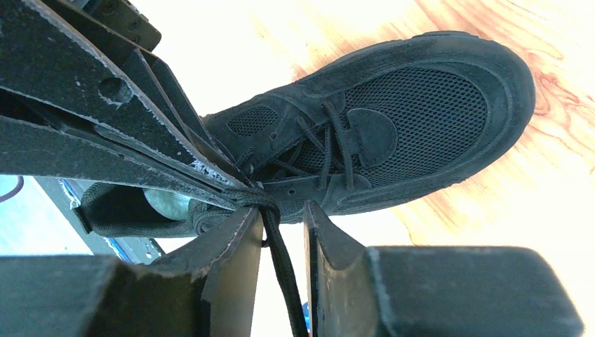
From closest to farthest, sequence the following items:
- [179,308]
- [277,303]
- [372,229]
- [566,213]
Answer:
[179,308], [566,213], [372,229], [277,303]

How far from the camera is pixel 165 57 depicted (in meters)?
0.277

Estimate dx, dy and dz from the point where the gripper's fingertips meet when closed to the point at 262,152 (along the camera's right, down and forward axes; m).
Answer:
(-0.011, -0.025, 0.010)

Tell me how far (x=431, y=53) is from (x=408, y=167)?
0.055 metres

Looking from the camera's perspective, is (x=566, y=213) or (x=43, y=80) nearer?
(x=43, y=80)

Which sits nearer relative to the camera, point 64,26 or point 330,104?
point 64,26

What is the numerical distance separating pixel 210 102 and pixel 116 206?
0.116 metres

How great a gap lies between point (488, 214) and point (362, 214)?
0.085 meters

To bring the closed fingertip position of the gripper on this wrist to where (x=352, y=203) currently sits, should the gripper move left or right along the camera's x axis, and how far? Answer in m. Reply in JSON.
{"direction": "right", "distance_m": 0.039}

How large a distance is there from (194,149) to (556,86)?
195 mm

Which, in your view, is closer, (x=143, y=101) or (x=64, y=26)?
(x=64, y=26)

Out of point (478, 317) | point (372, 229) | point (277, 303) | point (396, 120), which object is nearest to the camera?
point (478, 317)

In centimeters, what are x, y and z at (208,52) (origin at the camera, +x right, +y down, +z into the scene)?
(-7.3, -9.7, 25.6)

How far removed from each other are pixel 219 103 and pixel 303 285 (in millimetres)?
184

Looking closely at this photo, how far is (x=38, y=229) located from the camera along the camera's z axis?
0.480 metres

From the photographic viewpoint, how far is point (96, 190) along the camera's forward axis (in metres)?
0.196

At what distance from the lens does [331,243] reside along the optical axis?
0.087 m

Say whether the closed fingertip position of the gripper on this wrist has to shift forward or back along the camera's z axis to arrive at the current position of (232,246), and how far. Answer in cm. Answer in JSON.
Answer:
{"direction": "back", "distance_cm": 6.3}

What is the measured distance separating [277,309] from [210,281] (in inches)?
10.72

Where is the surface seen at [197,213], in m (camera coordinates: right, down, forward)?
(-0.056, 0.027, 0.174)

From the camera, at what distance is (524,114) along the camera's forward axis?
13.1cm

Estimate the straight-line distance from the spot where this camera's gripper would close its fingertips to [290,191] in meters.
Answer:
0.016

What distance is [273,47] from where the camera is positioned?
230 mm

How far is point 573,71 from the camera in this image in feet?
0.531

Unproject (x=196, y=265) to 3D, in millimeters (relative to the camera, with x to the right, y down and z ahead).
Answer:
(-22, 23, 69)

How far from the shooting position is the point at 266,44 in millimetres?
232

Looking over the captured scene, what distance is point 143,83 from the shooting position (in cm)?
12.2
